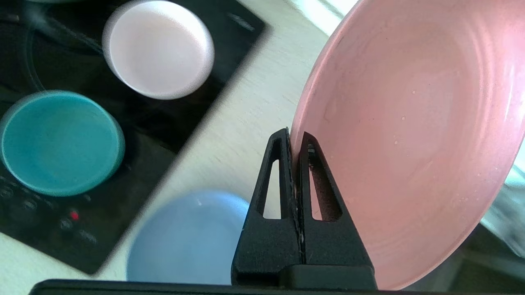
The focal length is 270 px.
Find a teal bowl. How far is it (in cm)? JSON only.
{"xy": [62, 144], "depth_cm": 36.0}
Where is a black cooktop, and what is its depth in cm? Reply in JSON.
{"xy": [71, 226], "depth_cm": 35.9}
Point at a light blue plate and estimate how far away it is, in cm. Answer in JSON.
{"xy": [183, 249], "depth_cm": 36.9}
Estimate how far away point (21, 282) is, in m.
0.347
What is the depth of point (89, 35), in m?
0.378
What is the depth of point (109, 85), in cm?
37.9
